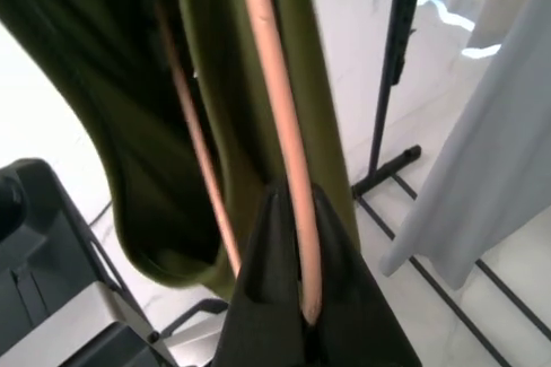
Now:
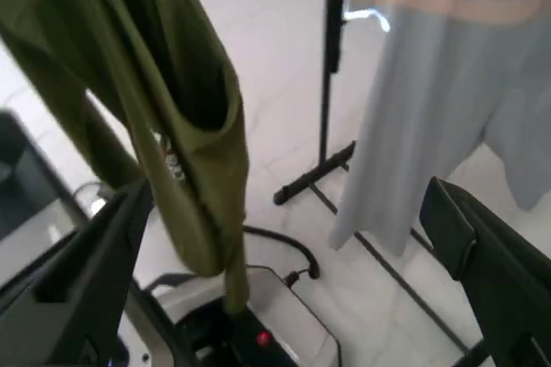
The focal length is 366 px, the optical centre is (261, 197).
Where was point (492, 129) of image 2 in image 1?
out of view
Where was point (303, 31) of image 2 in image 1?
[351, 21]
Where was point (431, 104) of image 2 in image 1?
[535, 157]
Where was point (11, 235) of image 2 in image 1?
[46, 322]
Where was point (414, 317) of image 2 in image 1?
[472, 352]
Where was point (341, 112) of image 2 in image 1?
[393, 115]
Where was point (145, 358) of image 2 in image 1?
out of view
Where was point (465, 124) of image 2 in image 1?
out of view
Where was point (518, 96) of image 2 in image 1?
out of view
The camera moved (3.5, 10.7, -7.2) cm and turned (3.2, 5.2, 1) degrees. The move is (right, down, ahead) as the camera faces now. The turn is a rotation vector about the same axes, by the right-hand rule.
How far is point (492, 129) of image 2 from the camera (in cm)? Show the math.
Match in image 1: out of view, so can't triangulate
Depth by eye ≈ 59.2 cm
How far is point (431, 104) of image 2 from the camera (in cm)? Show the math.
Match in image 1: (535, 157)
Lens distortion: small
Without the rotation = (535, 157) rotated by (-3.2, -5.2, -1) degrees = (485, 175)
Disparity in y = 175 - 104 = 71 px
Pixels from centre = 175 - 197 = -22 px
Depth = (focal length × move down - pixels from centre × move ahead) / disparity = (366 × 10.7 - (-22) × (-7.2)) / 71 = (3916.2 - 158.4) / 71 = 3757.8 / 71 = 52.9 cm
